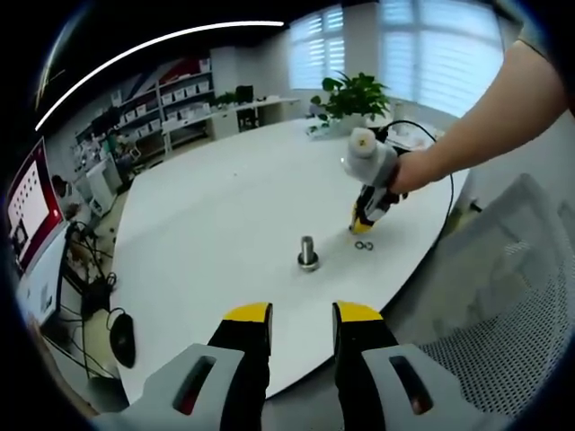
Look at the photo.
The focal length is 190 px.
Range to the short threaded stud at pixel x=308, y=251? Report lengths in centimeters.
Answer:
30.3cm
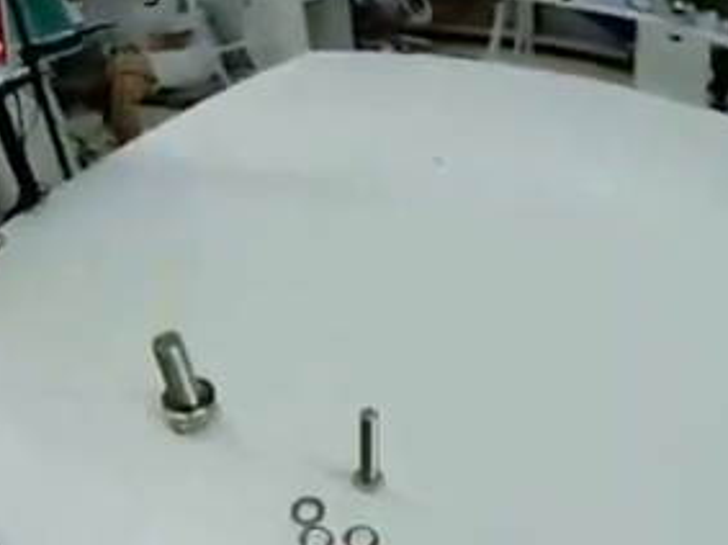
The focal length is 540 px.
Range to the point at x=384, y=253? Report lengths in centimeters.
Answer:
49.0cm
